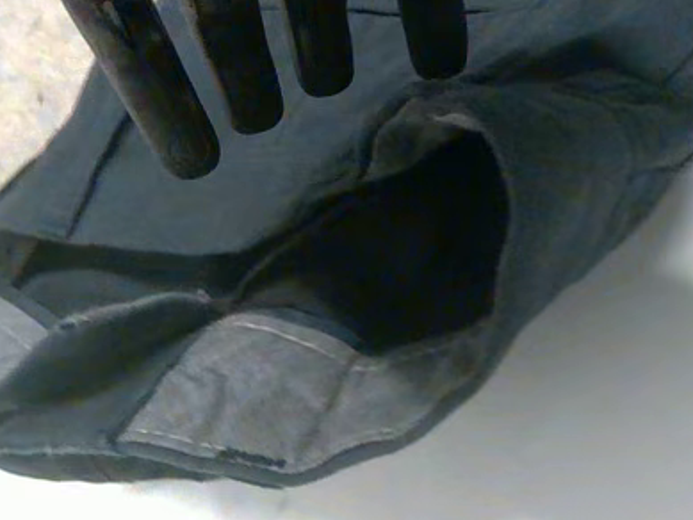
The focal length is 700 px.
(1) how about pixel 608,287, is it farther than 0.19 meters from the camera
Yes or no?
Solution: Yes
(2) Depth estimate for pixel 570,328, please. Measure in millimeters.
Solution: 338 millimeters
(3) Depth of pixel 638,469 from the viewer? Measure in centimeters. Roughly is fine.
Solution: 28 centimeters
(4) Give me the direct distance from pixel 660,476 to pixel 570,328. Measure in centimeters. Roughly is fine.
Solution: 9 centimeters
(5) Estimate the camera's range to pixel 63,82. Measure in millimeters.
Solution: 745 millimeters
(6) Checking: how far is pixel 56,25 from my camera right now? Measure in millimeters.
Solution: 727 millimeters
